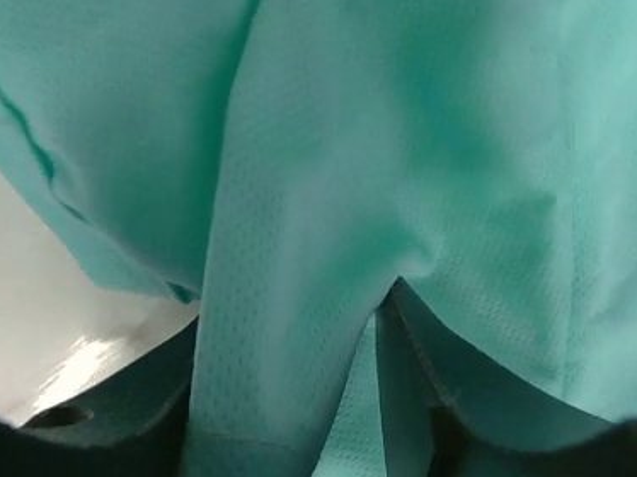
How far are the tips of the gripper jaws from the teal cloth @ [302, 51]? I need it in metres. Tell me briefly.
The teal cloth @ [302, 51] lies roughly 0.055 m from the fingertips.
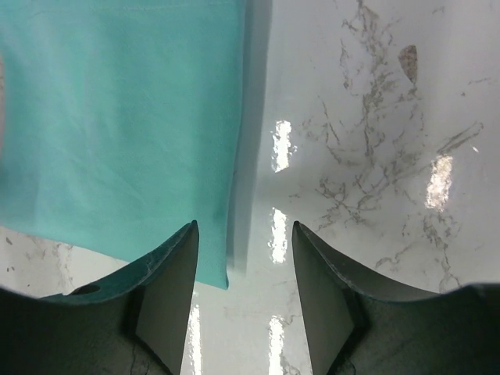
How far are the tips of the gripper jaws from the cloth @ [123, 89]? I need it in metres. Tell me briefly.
The cloth @ [123, 89] lies roughly 0.120 m from the fingertips.
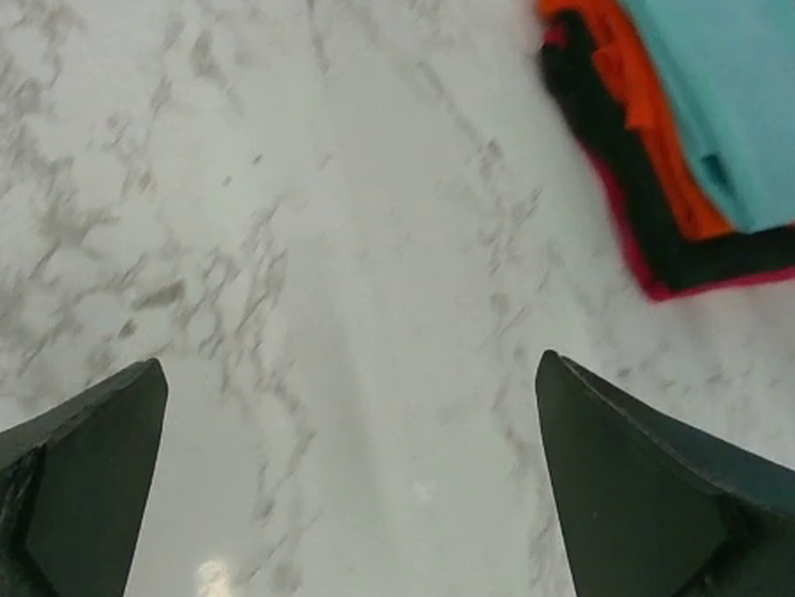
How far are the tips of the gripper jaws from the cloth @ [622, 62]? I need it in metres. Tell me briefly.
The cloth @ [622, 62] lies roughly 0.387 m from the fingertips.
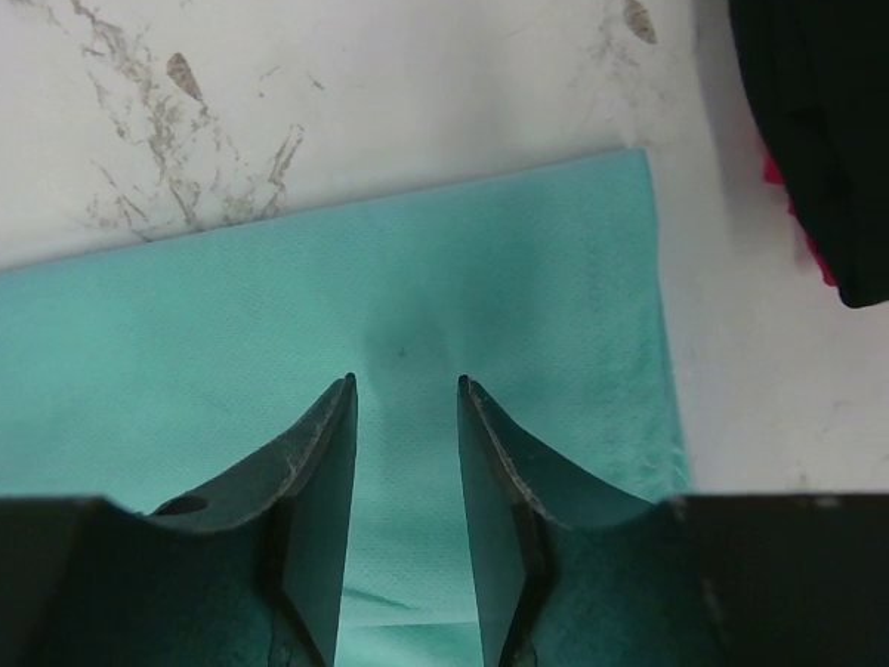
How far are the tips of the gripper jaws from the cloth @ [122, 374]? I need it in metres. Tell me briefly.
The cloth @ [122, 374] lies roughly 0.102 m from the fingertips.
